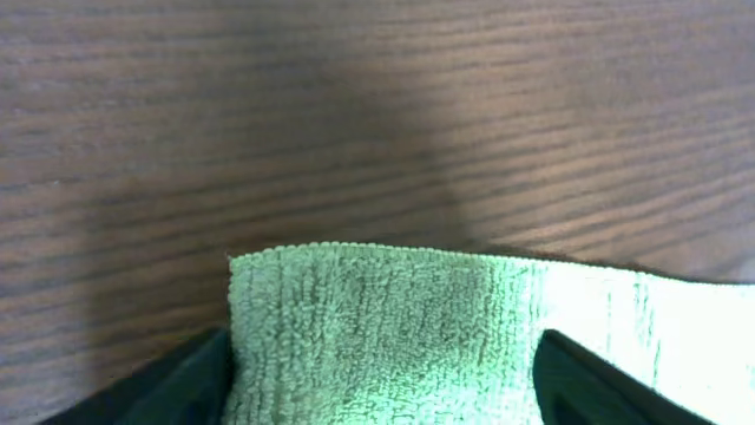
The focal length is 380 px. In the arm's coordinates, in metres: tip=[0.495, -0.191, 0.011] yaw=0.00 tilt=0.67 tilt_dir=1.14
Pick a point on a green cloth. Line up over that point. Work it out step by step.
Green cloth: pixel (386, 334)
Spot straight below the gripper: (361, 338)
Gap right in the picture ≈ 0.007 m
Gap up in the picture ≈ 0.001 m
Picture right, in the arm's axes = (cos(yaw), sin(yaw)) = (cos(0.00), sin(0.00)) = (1.000, 0.000)
Picture up, in the arm's axes = (-sin(yaw), cos(yaw)) = (0.000, 1.000)
Move = gap right * picture right + gap up * picture up = 0.007 * (1.000, 0.000) + 0.001 * (0.000, 1.000) = (0.007, 0.001) m
Goal = tip + move = (0.495, -0.191) + (0.007, 0.001) = (0.502, -0.190) m
Distance to move = sqrt(0.007^2 + 0.001^2) = 0.007 m
Lined up before moving (within 0.02 m)? 0.007 < 0.02, so yes
